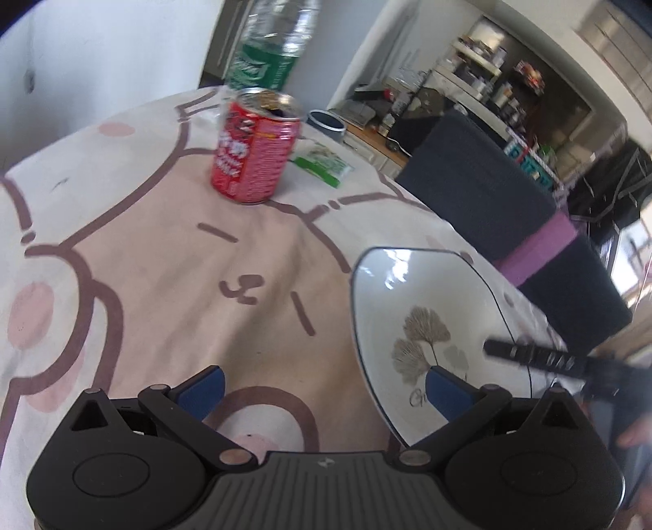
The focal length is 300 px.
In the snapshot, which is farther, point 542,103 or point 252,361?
point 542,103

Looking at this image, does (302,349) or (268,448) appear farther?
(302,349)

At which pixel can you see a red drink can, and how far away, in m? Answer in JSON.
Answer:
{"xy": [255, 151], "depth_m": 0.219}

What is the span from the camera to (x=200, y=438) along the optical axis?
0.216 feet

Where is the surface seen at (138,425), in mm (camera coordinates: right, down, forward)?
(-60, 41, 79)

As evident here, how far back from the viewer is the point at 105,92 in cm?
49.3

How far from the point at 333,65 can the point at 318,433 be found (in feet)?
6.47

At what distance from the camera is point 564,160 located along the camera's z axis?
4.427ft

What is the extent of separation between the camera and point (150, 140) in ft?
0.85

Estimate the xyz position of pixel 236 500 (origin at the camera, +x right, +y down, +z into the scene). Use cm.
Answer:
(-1.6, 3.8, 4.6)

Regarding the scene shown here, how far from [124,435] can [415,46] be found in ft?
7.95

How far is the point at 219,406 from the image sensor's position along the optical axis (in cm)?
17.0

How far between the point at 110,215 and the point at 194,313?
0.12 m

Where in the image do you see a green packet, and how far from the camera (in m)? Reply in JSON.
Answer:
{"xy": [322, 161], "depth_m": 0.354}

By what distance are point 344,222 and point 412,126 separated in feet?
5.66

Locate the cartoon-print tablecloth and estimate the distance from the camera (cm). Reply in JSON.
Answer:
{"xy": [163, 265], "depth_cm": 20.0}

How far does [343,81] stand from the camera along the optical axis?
1555 mm

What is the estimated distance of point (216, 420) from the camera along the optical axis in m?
0.16

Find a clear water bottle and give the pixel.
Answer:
[269, 53]

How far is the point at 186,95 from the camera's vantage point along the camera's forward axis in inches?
13.07

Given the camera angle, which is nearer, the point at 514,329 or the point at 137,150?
the point at 137,150
